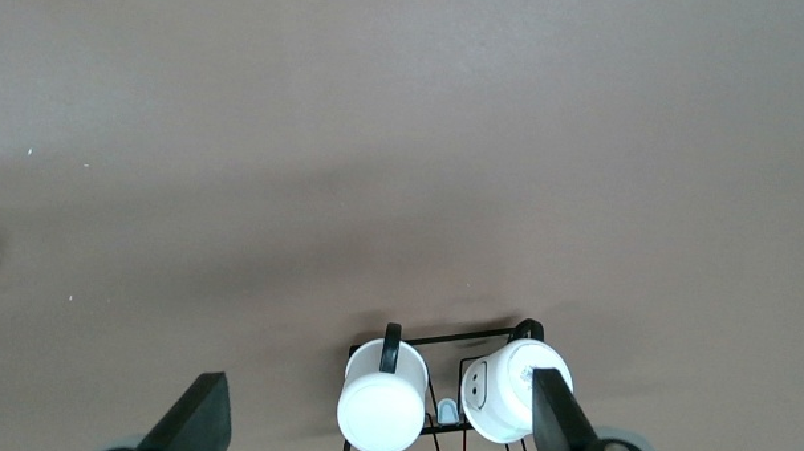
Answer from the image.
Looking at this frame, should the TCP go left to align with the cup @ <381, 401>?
yes
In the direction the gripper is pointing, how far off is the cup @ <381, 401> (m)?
0.326
